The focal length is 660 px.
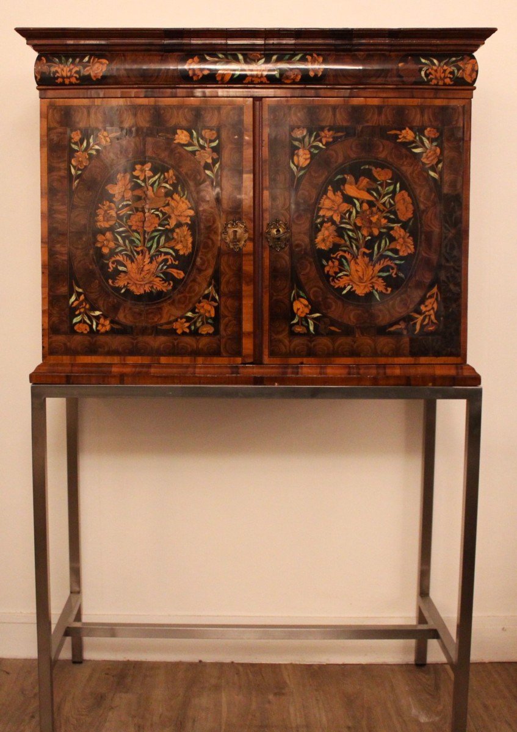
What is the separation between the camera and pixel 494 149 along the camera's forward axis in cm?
213

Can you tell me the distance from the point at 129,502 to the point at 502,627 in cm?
136

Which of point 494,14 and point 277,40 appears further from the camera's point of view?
point 494,14

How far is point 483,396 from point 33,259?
1564mm

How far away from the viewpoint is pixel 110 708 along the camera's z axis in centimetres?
200

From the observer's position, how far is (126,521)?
2.27m

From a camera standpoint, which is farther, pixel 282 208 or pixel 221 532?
pixel 221 532

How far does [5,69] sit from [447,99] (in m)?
1.39

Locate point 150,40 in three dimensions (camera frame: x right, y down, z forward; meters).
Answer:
(-0.26, -0.80, 1.63)

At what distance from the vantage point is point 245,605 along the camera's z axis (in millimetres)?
2299

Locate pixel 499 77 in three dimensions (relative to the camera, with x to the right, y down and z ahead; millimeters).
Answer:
(765, -915, 2107)

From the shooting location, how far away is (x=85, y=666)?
2.24m

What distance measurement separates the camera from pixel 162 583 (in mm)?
2295

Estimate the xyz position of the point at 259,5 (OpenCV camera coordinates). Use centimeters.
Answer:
(0, -114, 209)

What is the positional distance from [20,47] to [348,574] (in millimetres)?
2039

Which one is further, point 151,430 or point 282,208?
point 151,430

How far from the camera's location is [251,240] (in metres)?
1.67

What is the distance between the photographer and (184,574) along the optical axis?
229cm

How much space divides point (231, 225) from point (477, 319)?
3.18 feet

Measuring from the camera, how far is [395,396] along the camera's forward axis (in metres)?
1.69

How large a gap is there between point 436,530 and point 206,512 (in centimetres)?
79
